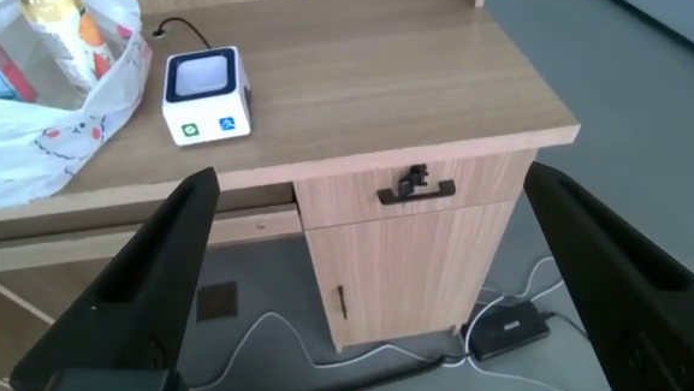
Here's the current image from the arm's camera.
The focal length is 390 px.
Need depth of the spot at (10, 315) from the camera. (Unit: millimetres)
Close to 980 mm.
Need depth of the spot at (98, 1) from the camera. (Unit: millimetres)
Close to 532 mm.
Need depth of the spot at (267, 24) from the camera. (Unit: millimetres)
Close to 691 mm.
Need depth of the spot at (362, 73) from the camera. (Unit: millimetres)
Close to 574 mm.
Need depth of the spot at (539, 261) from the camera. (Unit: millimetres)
Close to 1184 mm.
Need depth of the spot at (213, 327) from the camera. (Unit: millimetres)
Close to 1067 mm.
